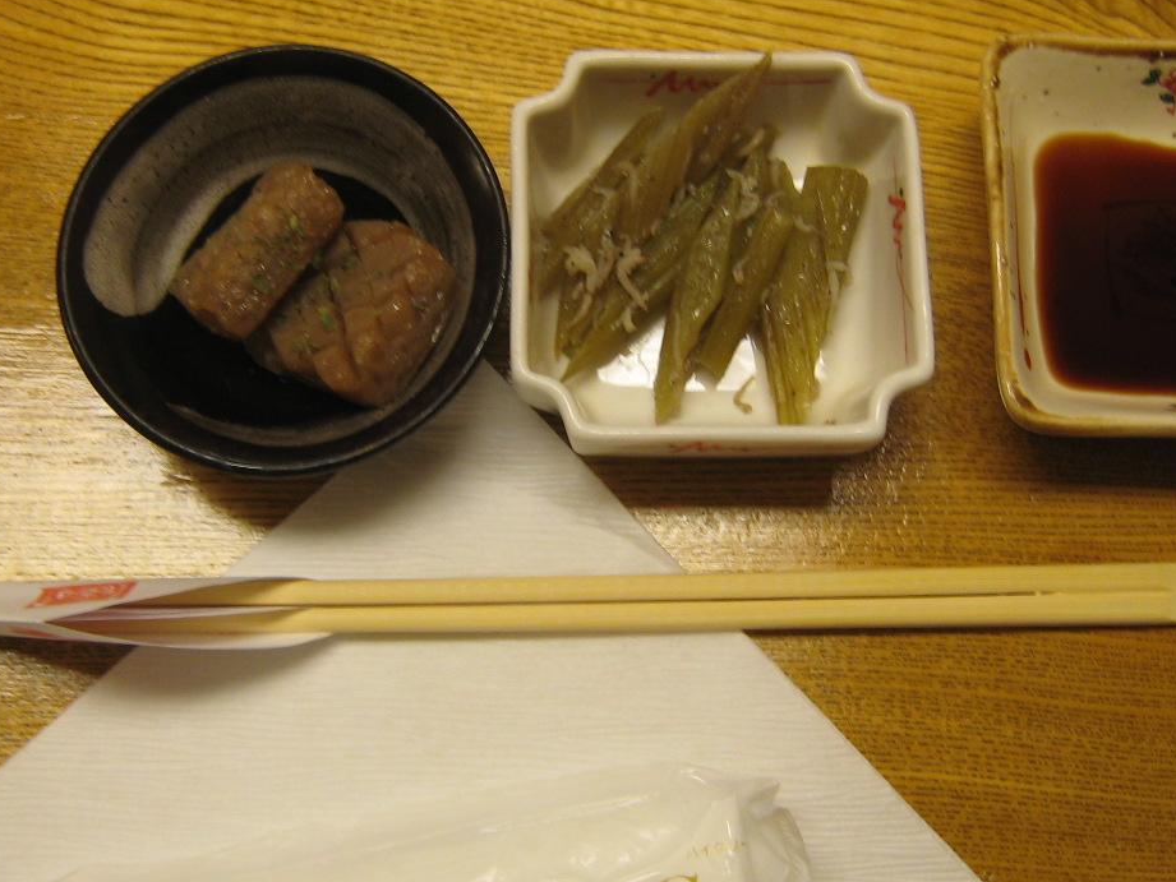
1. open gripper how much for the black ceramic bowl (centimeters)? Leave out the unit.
7.5
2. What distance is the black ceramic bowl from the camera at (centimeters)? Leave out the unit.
22.8
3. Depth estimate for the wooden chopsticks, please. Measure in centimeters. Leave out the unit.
21.8
